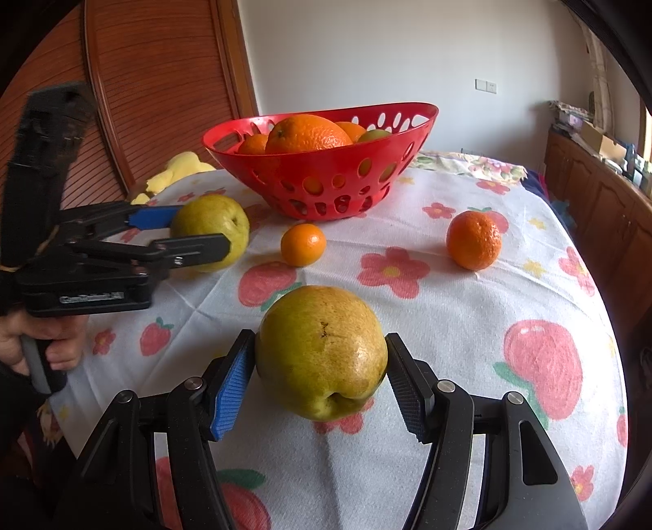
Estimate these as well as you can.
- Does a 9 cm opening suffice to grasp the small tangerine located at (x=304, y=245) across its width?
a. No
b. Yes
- b
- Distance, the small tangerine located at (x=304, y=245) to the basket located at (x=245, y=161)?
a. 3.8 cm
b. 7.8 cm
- b
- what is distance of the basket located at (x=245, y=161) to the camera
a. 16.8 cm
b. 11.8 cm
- a
